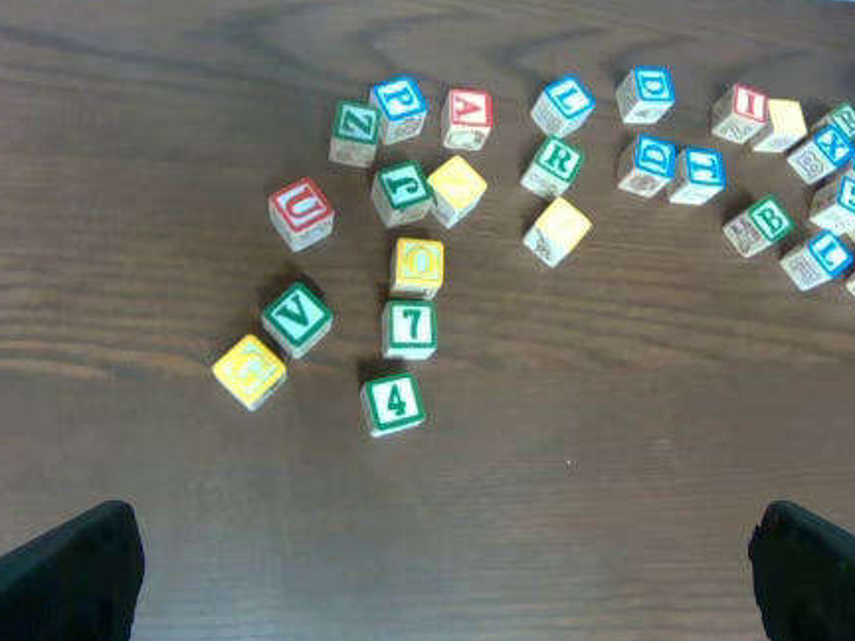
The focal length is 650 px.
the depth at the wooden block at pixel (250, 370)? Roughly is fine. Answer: 0.36 metres
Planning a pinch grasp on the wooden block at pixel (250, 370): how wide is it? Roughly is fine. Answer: 0.03 metres
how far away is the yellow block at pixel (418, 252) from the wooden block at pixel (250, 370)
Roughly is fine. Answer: 0.12 metres
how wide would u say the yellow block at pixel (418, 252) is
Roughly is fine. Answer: 0.03 metres
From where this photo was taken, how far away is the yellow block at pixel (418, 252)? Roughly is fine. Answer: 0.41 metres
